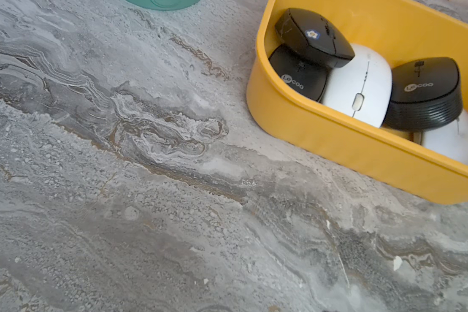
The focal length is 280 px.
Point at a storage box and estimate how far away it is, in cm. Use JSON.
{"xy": [381, 21], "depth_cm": 28.3}
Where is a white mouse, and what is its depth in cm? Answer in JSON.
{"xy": [358, 85], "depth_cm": 25.5}
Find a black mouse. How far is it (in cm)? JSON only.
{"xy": [302, 74], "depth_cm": 24.5}
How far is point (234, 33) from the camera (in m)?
0.30
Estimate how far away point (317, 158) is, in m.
0.25
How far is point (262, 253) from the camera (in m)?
0.21
